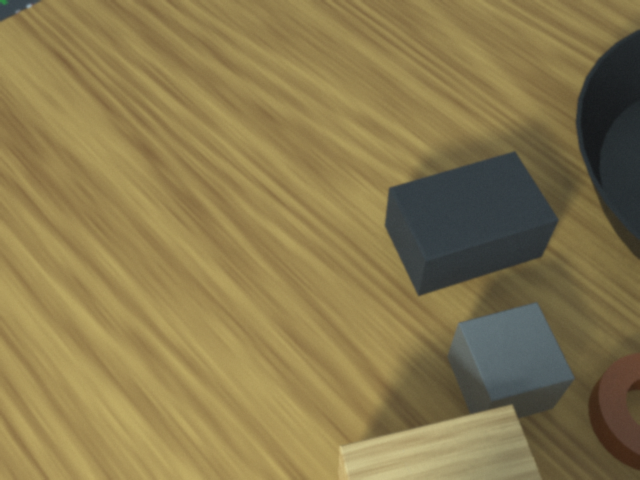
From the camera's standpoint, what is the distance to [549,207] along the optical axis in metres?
0.428

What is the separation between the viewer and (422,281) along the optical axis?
16.94 inches

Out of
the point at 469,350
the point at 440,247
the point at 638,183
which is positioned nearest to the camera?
the point at 469,350

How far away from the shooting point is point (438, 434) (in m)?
0.336

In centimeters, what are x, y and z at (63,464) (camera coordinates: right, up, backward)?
(-13.6, -11.9, -39.4)

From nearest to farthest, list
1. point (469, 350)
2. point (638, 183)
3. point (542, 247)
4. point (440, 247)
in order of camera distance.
point (469, 350), point (440, 247), point (542, 247), point (638, 183)

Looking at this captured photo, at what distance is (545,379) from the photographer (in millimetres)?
370

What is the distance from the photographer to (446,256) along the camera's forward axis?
0.415m

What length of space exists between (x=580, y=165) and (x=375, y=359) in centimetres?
20.1

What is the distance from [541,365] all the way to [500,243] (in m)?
0.080

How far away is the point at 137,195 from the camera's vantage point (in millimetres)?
490

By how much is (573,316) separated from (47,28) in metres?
0.442

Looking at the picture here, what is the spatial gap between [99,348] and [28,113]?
0.200 m

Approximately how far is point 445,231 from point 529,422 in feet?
0.374

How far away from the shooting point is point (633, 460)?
0.383 m

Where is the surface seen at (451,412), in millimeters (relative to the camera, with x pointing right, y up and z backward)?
(72, -95, -407)

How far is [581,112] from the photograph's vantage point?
466mm

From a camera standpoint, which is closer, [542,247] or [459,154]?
[542,247]

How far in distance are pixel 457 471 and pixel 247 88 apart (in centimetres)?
32.3

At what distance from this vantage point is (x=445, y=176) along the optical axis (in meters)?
0.441

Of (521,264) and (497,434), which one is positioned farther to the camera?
(521,264)

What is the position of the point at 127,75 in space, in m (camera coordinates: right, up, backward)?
(-0.143, 0.122, -0.550)

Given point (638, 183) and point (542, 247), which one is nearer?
point (542, 247)
